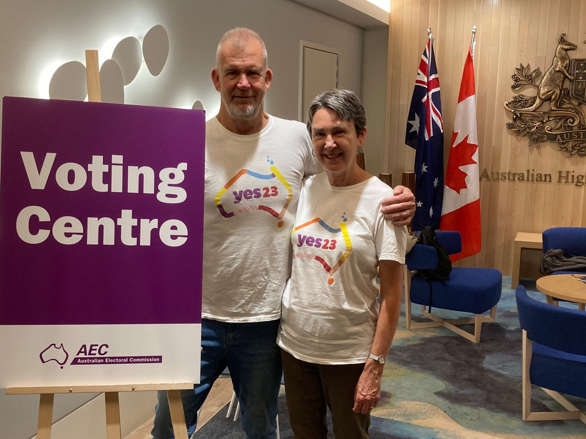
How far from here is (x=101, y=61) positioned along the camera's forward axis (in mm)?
2833

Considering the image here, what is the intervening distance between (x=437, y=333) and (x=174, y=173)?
369cm

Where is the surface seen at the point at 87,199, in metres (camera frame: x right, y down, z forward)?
(-0.53, -0.05, 1.54)

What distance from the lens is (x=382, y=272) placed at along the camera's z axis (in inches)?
71.1

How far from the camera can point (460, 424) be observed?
3294mm

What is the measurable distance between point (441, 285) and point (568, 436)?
165 cm

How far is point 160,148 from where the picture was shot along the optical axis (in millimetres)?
1587

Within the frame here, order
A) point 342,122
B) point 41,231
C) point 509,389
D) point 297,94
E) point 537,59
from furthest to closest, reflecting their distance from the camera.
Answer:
point 537,59
point 297,94
point 509,389
point 342,122
point 41,231

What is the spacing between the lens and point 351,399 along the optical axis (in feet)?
6.01

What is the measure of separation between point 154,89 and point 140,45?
0.25m

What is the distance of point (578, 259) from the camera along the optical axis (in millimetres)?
5127

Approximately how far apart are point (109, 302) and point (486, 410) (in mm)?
2633

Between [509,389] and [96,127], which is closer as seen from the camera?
[96,127]

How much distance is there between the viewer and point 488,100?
22.0 feet

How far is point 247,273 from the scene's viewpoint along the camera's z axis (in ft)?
6.22

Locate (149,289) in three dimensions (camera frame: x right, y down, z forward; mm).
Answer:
(-377, 183, 1578)

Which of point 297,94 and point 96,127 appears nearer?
point 96,127

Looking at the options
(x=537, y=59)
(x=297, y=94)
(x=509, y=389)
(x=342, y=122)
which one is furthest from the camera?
(x=537, y=59)

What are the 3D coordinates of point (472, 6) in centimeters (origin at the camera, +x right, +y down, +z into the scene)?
(185, -222, 666)

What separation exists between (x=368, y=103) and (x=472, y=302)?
3.36 meters

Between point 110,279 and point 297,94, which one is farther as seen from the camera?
point 297,94

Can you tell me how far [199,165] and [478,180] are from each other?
5.25 m

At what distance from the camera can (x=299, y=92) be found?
5476mm
